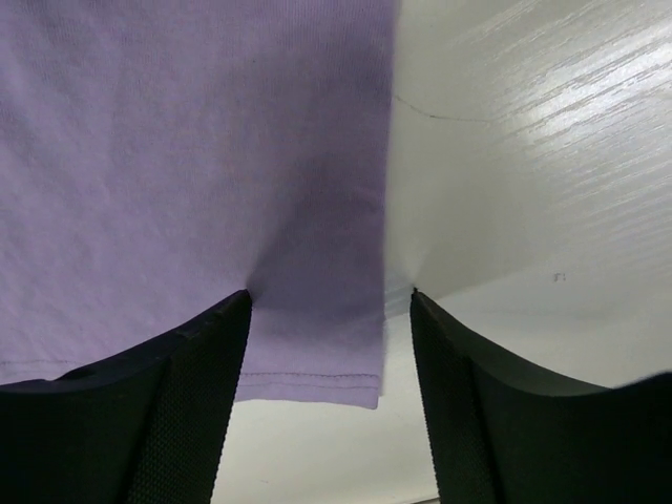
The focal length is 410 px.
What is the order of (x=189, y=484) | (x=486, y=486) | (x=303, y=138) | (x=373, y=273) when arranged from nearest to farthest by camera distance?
(x=486, y=486) < (x=189, y=484) < (x=303, y=138) < (x=373, y=273)

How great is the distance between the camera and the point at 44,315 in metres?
0.17

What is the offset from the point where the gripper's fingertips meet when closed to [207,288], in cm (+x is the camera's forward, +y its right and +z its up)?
(0.3, -4.5, 0.5)

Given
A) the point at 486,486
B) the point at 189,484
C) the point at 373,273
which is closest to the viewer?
the point at 486,486

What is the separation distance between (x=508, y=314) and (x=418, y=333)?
0.122ft

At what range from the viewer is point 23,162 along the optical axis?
0.13m

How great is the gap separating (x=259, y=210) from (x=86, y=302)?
3.37 inches

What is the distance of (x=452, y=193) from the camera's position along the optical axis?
12.5 centimetres

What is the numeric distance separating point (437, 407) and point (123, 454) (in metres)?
0.08

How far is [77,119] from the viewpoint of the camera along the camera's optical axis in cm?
11.9

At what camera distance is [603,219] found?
0.417 feet

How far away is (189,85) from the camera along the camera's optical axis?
0.11 metres

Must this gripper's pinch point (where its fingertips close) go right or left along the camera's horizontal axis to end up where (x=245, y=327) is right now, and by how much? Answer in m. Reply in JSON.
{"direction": "left", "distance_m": 0.030}

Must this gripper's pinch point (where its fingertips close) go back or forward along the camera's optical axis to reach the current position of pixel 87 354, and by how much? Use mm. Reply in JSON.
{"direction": "forward", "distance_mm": 27}

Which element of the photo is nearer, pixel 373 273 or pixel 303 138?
pixel 303 138

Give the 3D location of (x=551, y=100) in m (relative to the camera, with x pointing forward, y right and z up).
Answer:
(0.109, 0.055, 0.040)

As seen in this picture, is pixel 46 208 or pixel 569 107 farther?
pixel 46 208

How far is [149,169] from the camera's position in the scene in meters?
0.13

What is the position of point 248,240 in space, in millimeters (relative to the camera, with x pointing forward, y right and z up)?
(139, -33, 3)

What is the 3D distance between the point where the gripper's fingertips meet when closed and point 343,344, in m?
0.02

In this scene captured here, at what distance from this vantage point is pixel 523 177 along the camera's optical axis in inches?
4.78

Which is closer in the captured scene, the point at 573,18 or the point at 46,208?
the point at 573,18

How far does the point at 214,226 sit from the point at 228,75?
4.9 cm

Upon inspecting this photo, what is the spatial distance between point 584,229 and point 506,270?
1.06 inches

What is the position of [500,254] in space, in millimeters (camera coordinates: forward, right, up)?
(136, 51, -2)

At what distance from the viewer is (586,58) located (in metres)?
0.10
